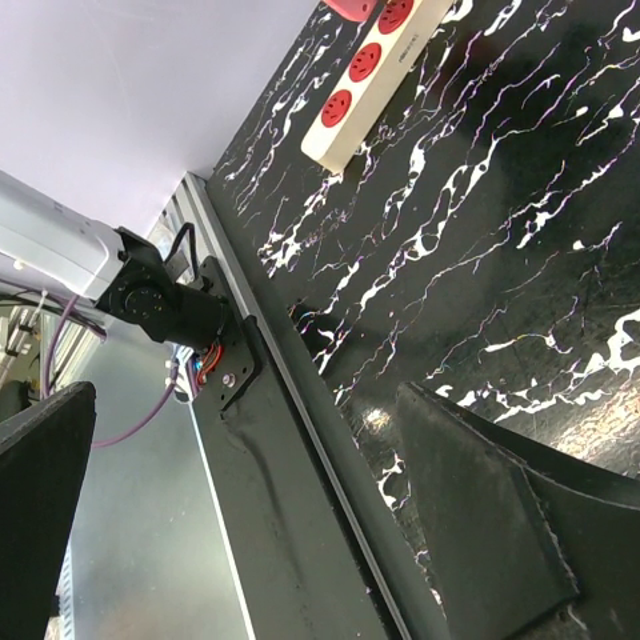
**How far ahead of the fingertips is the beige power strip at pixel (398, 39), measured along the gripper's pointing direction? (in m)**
0.386 m

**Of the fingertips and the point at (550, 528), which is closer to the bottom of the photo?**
the point at (550, 528)

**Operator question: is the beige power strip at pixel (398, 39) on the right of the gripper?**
yes

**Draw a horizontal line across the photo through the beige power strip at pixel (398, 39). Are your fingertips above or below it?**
below

